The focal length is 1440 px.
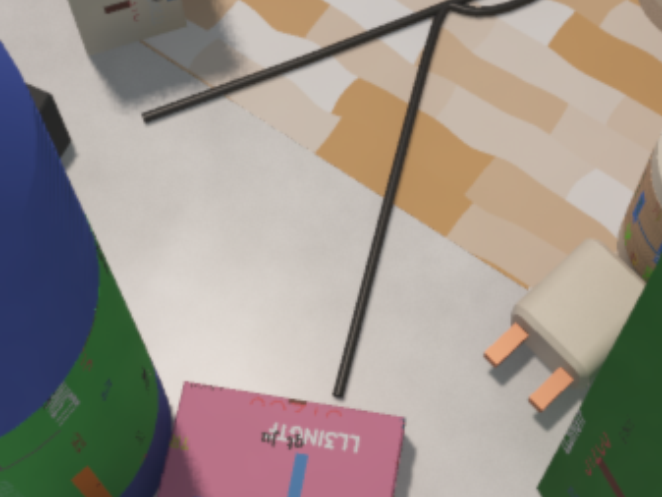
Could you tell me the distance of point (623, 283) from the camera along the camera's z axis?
0.500 m

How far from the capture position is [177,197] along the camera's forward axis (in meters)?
0.543

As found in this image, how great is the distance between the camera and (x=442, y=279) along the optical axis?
52.9 cm

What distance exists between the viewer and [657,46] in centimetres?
56.2

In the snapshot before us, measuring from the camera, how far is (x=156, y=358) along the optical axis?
0.521 meters
